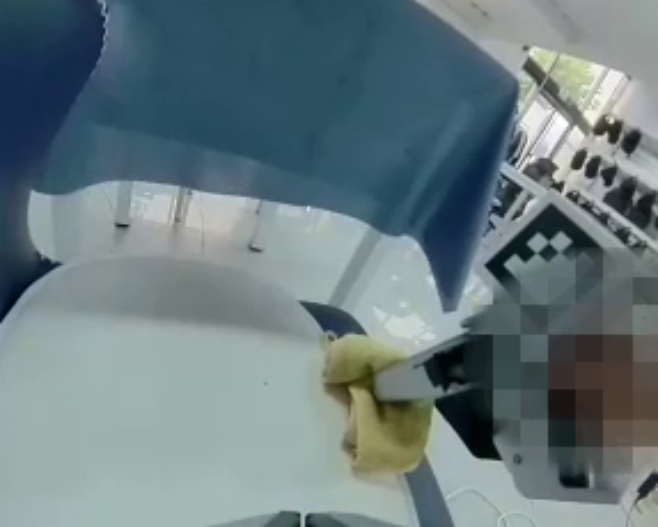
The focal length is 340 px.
* **the spot at pixel [212, 388] depth (from camera):** 234 millimeters
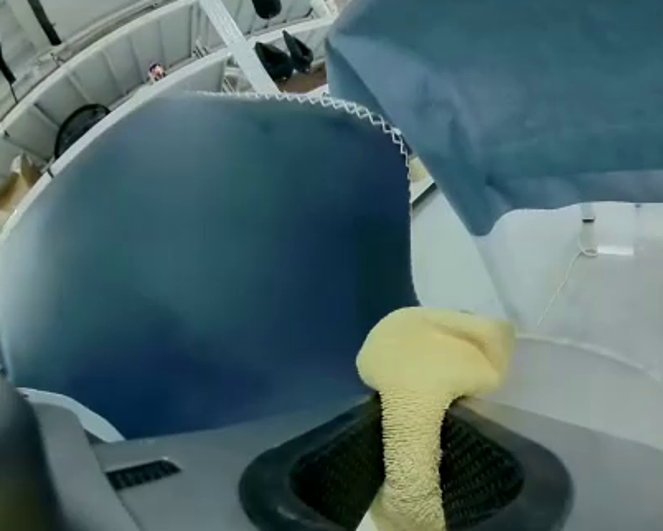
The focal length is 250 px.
* **the spot at pixel [531, 150] depth (from camera):** 183 millimeters
